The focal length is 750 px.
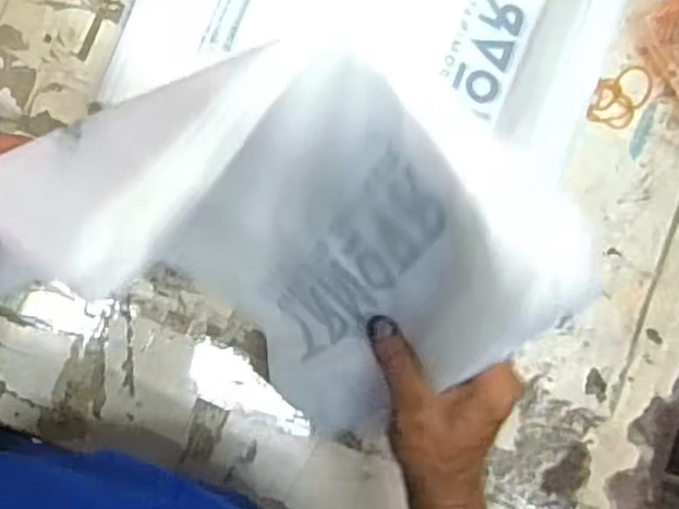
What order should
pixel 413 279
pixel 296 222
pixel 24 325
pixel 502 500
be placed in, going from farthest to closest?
pixel 502 500
pixel 24 325
pixel 296 222
pixel 413 279

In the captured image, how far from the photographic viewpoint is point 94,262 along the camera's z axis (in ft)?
1.108

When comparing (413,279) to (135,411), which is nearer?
(413,279)

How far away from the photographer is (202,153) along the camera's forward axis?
354mm

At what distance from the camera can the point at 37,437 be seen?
0.549 m

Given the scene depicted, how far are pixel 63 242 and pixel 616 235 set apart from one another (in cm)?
49.1

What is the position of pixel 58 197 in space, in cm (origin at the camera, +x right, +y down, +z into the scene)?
(-14.5, -2.9, 36.6)

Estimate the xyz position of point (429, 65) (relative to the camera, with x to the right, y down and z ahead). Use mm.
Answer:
(72, -156, 627)

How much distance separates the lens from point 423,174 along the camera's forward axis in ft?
1.301

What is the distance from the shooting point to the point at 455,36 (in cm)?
63.6

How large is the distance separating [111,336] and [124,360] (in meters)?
0.021

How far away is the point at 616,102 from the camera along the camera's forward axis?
0.680 metres

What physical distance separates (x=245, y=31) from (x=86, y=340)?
27.8cm

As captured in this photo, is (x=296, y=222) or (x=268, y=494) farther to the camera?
(x=268, y=494)

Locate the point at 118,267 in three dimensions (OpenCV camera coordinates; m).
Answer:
(-0.104, 0.006, 0.341)

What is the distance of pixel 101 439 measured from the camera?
1.845 ft

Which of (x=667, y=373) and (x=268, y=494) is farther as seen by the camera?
(x=667, y=373)

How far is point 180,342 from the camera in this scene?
22.87 inches

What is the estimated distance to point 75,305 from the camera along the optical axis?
556mm

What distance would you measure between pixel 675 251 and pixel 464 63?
0.243m

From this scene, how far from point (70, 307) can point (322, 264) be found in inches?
8.19

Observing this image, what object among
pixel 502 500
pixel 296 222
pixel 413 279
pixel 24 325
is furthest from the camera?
pixel 502 500

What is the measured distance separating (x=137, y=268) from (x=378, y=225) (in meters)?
0.151
